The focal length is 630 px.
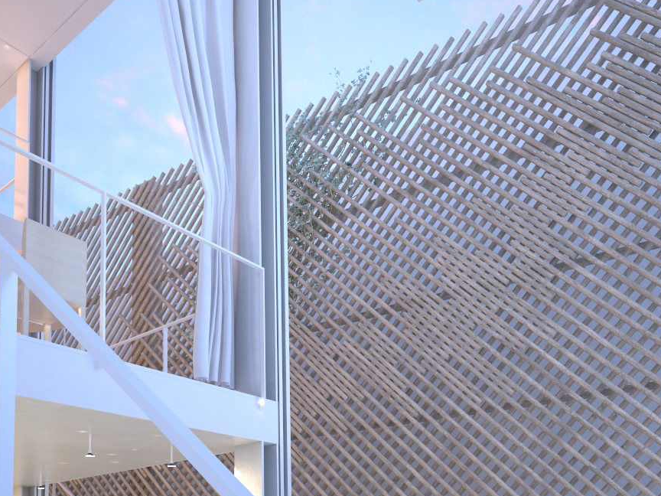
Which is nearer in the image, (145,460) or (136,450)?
(136,450)

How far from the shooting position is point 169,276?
5.73 metres

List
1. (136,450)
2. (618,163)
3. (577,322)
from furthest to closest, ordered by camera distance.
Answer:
(618,163) → (577,322) → (136,450)

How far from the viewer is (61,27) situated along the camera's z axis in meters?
4.25

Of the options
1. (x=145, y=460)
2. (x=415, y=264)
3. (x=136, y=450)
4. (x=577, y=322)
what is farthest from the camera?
(x=415, y=264)

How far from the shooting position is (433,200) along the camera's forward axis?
4.47 metres

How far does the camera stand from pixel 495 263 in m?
4.04

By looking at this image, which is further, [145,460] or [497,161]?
[497,161]

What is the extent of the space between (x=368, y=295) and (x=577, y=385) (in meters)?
1.68

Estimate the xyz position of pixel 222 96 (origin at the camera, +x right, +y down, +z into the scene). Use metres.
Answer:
(-0.42, -0.54, 2.88)

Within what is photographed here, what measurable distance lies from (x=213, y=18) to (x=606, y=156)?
222 centimetres

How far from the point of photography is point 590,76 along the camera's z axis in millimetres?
4261

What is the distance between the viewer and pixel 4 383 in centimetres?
66

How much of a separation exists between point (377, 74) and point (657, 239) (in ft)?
7.85

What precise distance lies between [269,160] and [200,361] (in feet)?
3.03

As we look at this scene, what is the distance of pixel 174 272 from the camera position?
560cm

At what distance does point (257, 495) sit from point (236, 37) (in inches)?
74.1

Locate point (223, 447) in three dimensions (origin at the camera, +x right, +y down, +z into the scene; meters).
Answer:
(-0.42, 0.73, 2.37)

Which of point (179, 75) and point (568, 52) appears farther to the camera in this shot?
point (568, 52)

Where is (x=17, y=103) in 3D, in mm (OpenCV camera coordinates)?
(-1846, -771, 4407)

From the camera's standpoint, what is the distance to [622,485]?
4071 mm

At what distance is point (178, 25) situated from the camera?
2.80 m

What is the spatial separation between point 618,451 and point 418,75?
290 centimetres
